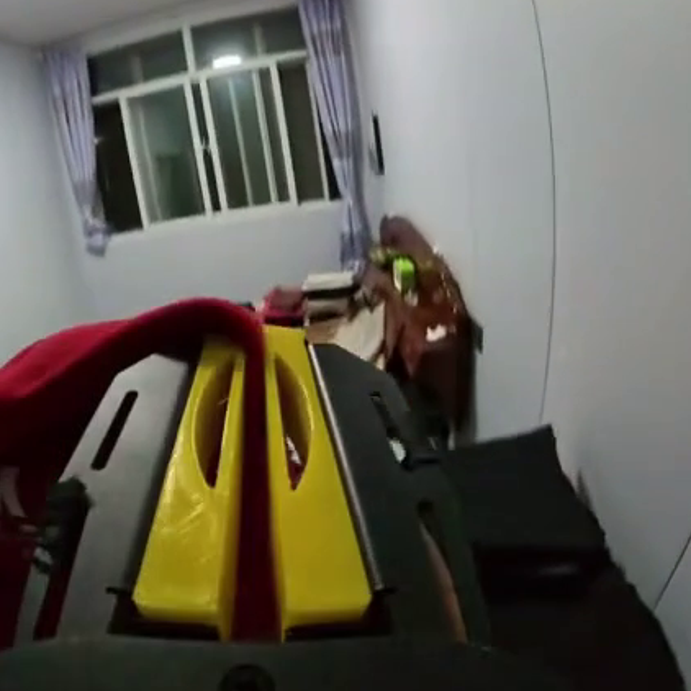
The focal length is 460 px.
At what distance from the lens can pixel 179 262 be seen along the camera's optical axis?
3.365 m

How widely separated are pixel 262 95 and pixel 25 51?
1.949 meters

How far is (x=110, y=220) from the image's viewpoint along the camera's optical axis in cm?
332.8

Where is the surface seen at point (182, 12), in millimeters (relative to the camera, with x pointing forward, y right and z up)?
(2817, -1122, 2570)

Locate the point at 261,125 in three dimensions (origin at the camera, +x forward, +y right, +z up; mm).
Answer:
(3192, -582, 1662)

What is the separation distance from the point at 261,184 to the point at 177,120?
83.8 centimetres

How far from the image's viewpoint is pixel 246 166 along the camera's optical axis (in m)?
3.289

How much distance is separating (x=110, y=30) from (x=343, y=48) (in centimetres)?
184.5

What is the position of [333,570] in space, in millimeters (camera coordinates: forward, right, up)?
(65, -1, -34)

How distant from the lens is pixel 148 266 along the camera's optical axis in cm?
336.5

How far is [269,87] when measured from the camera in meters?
3.103

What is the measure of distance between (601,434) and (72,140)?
3848 mm

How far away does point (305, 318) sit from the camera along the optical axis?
7.802ft

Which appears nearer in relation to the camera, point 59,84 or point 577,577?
point 577,577

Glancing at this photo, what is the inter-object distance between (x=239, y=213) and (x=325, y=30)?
1.513 metres

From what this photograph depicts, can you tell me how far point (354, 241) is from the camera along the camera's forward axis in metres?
3.284

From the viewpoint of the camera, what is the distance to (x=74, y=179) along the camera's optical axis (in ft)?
10.135

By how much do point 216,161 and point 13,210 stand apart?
5.141 feet

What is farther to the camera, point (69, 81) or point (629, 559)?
point (69, 81)

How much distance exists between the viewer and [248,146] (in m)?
3.240

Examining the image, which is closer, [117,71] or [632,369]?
[632,369]
